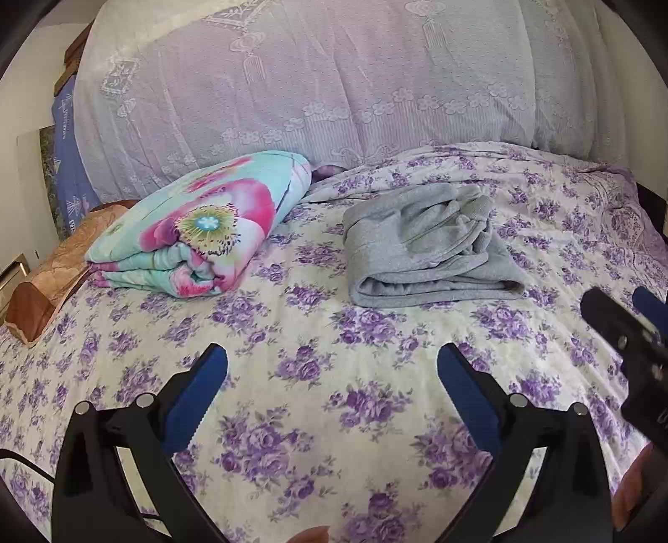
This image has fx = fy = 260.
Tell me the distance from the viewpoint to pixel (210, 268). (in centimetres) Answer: Roughly 30.7 cm from the viewpoint.
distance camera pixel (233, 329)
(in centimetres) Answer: Depth: 27.1 cm.
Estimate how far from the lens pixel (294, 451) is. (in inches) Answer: Roughly 6.3 in from the viewpoint.
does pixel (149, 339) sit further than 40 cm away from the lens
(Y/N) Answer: N
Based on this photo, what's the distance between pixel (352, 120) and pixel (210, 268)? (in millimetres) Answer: ~469 mm
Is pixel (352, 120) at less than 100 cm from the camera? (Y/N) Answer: Y
